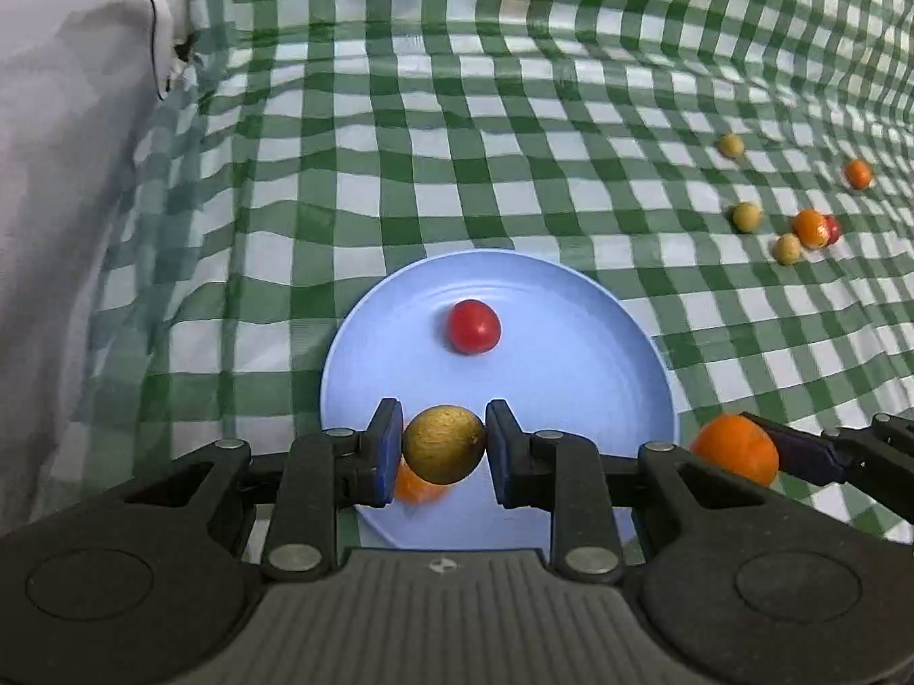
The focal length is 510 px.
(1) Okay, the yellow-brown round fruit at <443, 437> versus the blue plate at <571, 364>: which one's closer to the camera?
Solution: The yellow-brown round fruit
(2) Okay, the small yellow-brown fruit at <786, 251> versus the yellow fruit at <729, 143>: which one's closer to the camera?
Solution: The small yellow-brown fruit
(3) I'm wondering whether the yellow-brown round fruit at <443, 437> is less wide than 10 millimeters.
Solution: No
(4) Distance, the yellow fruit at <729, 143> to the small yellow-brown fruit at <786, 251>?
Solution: 0.136 meters
